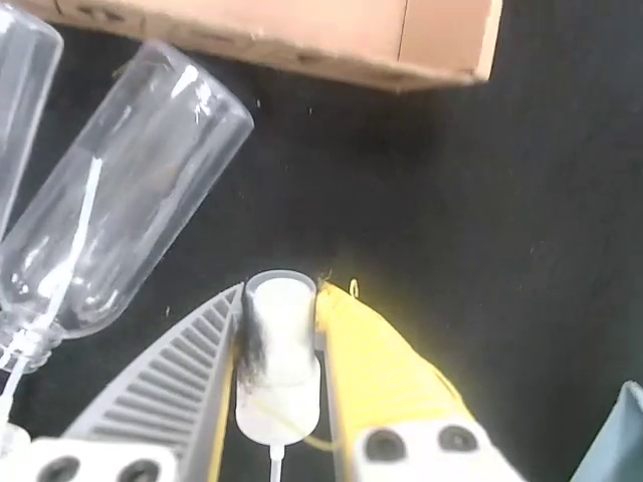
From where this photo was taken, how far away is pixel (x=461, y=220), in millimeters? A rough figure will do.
236 millimetres.
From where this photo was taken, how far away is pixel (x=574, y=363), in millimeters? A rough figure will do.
285 millimetres.
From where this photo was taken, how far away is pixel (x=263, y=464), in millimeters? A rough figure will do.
215 millimetres.
